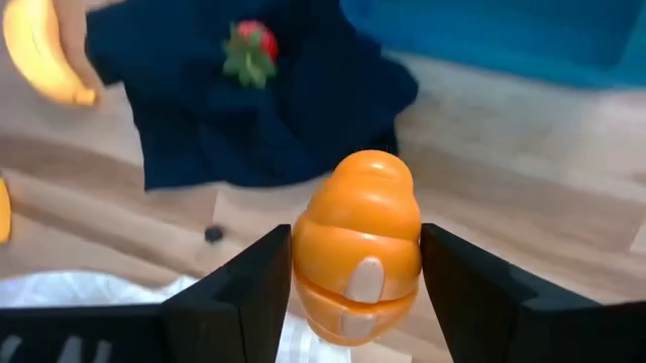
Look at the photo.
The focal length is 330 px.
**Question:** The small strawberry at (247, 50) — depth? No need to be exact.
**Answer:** 0.22 m.

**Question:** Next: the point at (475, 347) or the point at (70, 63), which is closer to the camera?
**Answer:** The point at (475, 347).

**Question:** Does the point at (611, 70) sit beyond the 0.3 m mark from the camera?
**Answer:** No.

